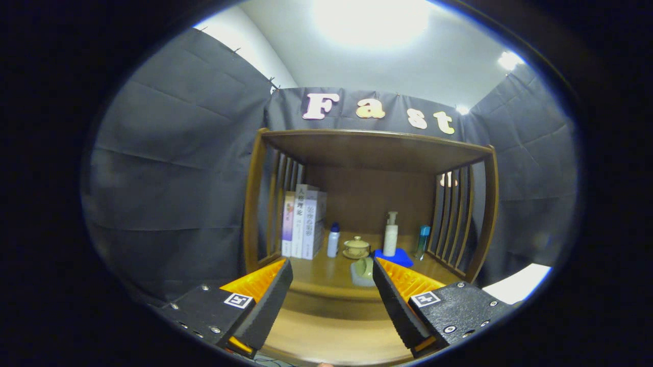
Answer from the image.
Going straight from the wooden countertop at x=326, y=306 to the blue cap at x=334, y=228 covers 11.5 inches.
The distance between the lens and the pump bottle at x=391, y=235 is 20.2 inches.
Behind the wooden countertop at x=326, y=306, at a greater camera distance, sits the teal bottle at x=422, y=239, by 9.2 inches.
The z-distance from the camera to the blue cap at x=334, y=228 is 20.3 inches.
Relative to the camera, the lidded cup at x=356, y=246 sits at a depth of 19.2 inches.
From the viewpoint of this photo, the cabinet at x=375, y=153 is 16.2 inches away.
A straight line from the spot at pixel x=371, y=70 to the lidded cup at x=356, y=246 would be 105.5 inches long.
